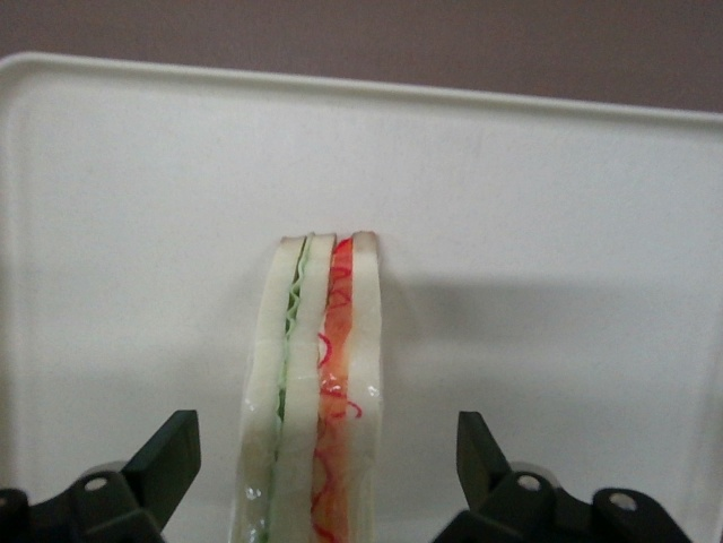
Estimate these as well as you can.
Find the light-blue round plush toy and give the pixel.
This image doesn't seem to have a light-blue round plush toy in it.

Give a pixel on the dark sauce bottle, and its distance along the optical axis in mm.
There isn't a dark sauce bottle in this view.

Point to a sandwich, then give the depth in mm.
(319, 385), 142 millimeters

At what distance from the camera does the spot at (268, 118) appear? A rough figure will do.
205 millimeters.

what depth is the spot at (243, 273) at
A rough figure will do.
216 millimeters.

